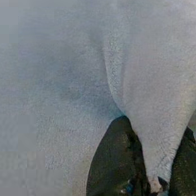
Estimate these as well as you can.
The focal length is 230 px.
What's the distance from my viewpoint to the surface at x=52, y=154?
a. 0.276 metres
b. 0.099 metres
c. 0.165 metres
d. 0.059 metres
b
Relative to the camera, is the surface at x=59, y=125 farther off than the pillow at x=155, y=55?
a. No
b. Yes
b
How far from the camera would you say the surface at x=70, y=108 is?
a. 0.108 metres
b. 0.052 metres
a
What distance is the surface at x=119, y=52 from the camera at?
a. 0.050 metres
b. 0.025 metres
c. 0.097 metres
c
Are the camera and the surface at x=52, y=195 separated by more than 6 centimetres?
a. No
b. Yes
b
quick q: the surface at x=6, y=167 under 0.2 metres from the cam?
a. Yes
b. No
a
